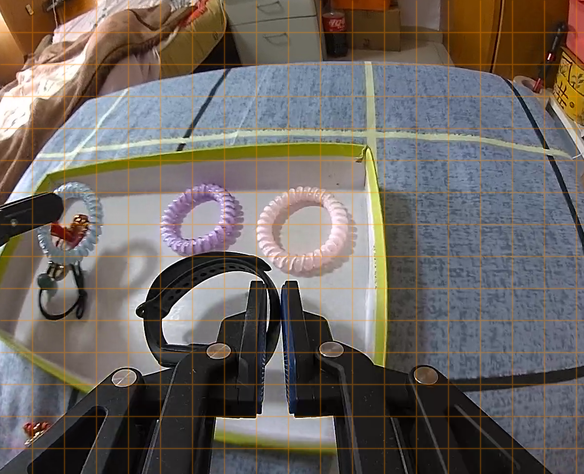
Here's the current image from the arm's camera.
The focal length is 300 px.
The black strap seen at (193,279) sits 134 mm from the camera.
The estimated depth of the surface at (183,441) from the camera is 45 mm.
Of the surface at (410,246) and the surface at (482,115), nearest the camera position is the surface at (410,246).
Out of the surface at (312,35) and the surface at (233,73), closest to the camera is the surface at (233,73).
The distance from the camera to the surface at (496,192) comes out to 165 mm.
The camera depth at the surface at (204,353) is 73 mm.
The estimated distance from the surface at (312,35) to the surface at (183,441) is 1349 mm.
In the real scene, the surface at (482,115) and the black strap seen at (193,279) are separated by 250 mm, point to point.
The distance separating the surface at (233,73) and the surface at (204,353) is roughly 307 mm.
